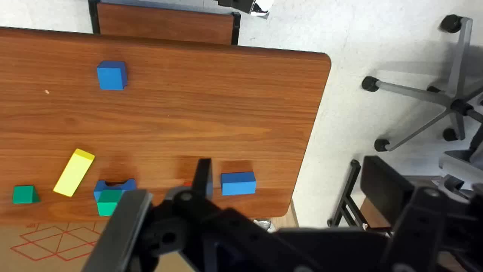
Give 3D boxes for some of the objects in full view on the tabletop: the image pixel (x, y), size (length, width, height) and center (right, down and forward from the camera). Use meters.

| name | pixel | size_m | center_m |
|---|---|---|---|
| blue cube | [112, 75] | [0.031, 0.030, 0.032] | [-0.167, -0.081, 0.364] |
| yellow rectangular block | [80, 160] | [0.091, 0.030, 0.017] | [-0.270, 0.058, 0.448] |

